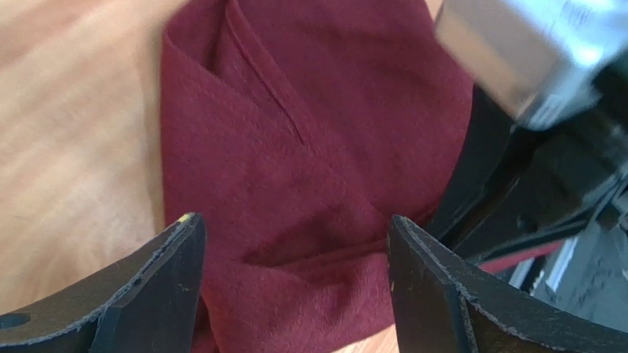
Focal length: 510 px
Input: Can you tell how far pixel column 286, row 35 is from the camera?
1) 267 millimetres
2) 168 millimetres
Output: 1)
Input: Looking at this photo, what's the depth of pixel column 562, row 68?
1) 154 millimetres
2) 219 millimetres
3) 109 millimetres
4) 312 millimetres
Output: 3)
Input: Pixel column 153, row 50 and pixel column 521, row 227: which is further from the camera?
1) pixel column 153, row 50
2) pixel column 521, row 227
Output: 1)
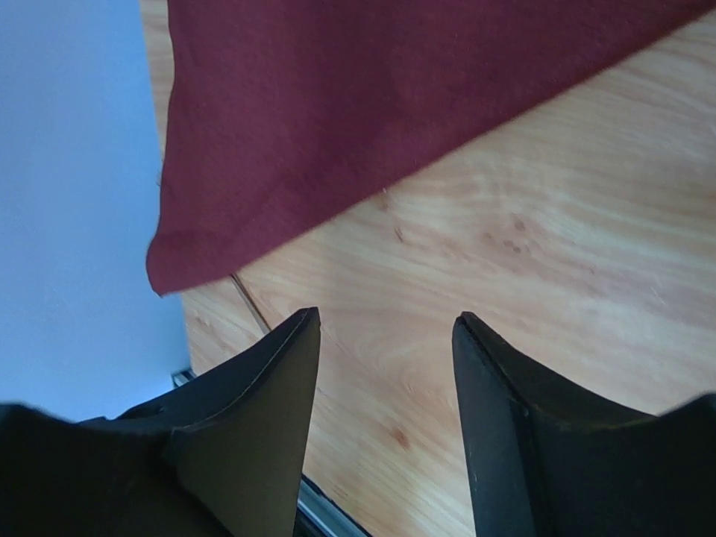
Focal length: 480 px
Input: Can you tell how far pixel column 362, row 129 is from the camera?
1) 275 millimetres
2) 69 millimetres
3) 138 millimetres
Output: 1)
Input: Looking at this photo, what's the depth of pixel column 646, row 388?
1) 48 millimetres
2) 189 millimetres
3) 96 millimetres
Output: 2)
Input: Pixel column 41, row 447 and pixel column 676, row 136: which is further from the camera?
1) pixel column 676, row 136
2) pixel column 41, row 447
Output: 1)
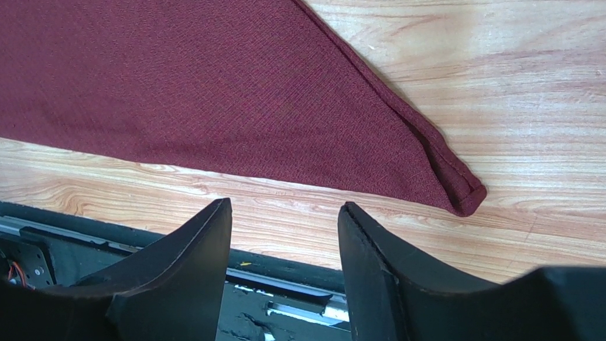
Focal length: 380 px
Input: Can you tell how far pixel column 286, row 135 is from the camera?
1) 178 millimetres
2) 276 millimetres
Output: 2)
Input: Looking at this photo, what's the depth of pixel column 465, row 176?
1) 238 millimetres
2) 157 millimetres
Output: 1)
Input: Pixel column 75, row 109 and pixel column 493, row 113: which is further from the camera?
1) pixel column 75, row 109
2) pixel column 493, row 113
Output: 1)
